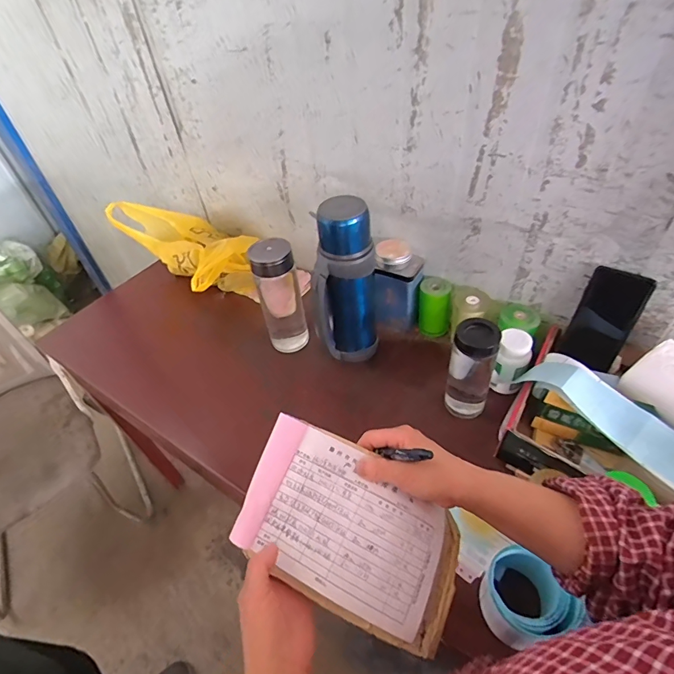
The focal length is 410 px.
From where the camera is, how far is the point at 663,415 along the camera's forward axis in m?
0.56

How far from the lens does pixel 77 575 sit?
49.07 inches

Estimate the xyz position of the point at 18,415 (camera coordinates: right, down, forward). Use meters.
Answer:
(-0.918, 0.226, 1.190)

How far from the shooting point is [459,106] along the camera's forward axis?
568 millimetres

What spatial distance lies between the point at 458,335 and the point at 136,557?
1.25 m

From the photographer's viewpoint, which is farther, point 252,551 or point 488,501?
point 252,551

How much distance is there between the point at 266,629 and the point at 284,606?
0.092 ft

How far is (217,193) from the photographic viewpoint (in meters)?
1.01

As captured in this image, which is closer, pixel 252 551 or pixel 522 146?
pixel 252 551

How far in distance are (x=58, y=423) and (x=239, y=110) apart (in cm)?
96.1

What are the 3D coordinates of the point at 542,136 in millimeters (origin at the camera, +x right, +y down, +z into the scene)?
(268, -262, 538)

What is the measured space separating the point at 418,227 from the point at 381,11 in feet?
1.04

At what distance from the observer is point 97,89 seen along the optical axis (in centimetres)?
100.2

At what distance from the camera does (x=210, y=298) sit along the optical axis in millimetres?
972

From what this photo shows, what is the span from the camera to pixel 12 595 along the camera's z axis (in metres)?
1.23

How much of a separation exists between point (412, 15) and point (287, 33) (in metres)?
0.22

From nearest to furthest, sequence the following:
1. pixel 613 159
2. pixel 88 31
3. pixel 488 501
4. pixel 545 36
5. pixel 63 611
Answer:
pixel 488 501
pixel 545 36
pixel 613 159
pixel 88 31
pixel 63 611

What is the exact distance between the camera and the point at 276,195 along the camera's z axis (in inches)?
35.21

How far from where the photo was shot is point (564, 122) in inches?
20.27

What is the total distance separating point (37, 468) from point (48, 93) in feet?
3.35

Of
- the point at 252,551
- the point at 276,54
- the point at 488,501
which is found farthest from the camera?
the point at 276,54

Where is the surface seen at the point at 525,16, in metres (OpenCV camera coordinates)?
(0.211, -0.360, 0.463)

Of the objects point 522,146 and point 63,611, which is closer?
point 522,146
